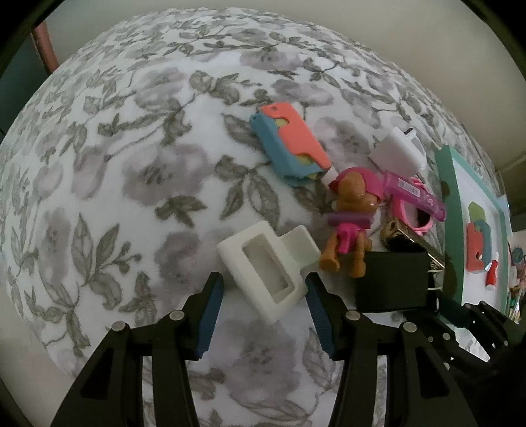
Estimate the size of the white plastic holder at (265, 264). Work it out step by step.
Physical size ≈ 4.9 cm
Edges: (252, 225), (298, 300)
Apparent size = sqrt((298 - 252)^2 + (300 - 225)^2) = 88 px
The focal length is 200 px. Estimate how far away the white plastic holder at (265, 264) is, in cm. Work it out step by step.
Depth = focal length * physical size / apparent size = 200 * 4.9 / 88 = 11.1 cm
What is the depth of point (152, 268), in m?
0.120
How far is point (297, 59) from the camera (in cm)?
18.8
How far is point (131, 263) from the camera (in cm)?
11.9
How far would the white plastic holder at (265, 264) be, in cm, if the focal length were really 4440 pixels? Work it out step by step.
Depth = focal length * physical size / apparent size = 4440 * 4.9 / 88 = 247.2 cm
